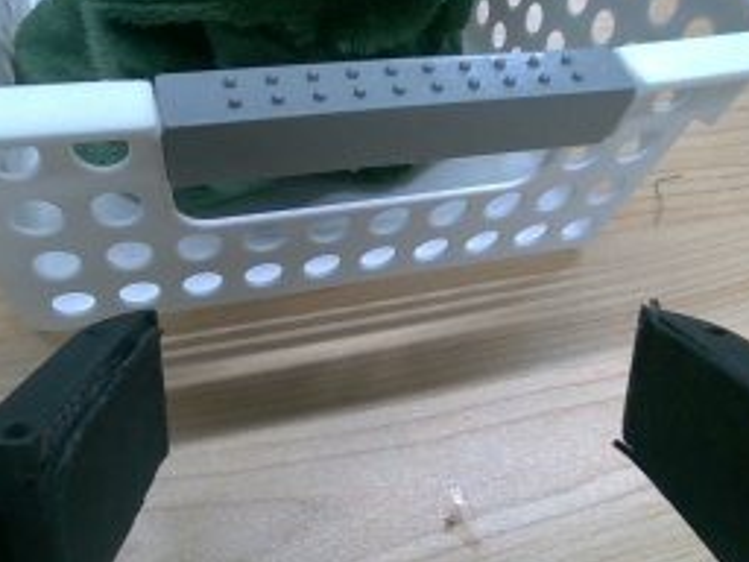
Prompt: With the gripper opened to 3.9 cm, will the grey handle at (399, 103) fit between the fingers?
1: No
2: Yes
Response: 2

